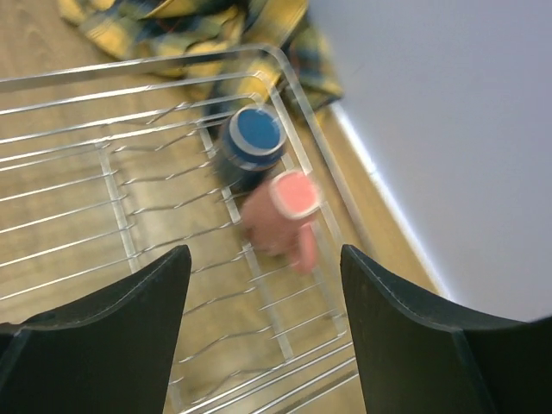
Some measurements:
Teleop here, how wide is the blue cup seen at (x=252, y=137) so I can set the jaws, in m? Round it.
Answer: 0.06
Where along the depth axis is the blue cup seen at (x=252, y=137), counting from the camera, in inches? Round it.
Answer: 12
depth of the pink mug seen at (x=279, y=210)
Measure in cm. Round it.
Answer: 28
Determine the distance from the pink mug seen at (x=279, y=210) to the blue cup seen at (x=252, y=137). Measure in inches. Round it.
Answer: 3
